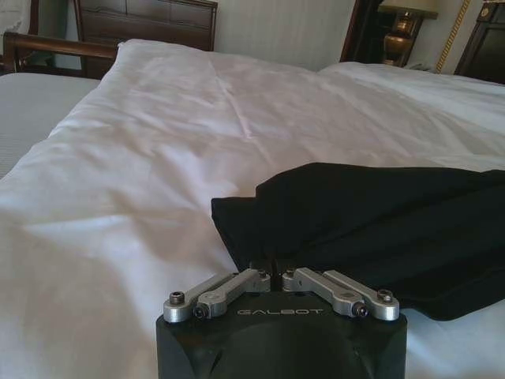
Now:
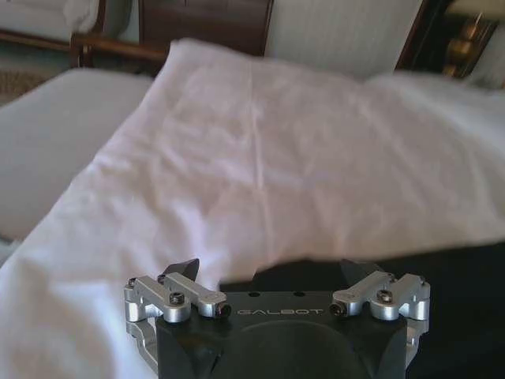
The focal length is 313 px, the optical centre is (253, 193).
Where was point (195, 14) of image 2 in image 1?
[138, 24]
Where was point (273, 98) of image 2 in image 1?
[237, 76]
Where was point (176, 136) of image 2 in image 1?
[146, 102]
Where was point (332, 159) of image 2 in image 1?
[310, 118]
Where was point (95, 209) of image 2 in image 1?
[71, 156]
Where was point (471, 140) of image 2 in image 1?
[426, 104]
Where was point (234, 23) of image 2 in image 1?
[180, 31]
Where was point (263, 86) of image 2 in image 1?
[224, 68]
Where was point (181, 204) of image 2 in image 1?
[169, 150]
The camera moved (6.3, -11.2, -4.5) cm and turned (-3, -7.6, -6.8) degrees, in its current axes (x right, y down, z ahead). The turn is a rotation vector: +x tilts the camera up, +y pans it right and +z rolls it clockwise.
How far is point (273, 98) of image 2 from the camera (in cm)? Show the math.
Same point in image 1: (237, 76)
Lens distortion: small
With the camera's turn undone = (237, 76) rotated by (3, 7.6, 6.8) degrees = (294, 58)
Shift in y = 58 - 98 = -40 px
Pixels from centre = 58 - 193 = -135 px
Depth = (focal length * move down - pixels from centre * move ahead) / shift = (313 * (-11.2) - (-135) * (-4.5)) / (-40) = (-3505.6 - 607.5) / (-40) = -4113.1 / (-40) = 102.8 cm
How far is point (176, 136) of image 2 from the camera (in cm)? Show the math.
Same point in image 1: (146, 102)
Lens distortion: small
With the camera's turn undone = (146, 102) rotated by (3, 7.6, 6.8) degrees = (201, 78)
Shift in y = 78 - 136 = -58 px
Pixels from centre = 78 - 193 = -115 px
Depth = (focal length * move down - pixels from centre * move ahead) / shift = (313 * (-11.2) - (-115) * (-4.5)) / (-58) = (-3505.6 - 517.5) / (-58) = -4023.1 / (-58) = 69.4 cm
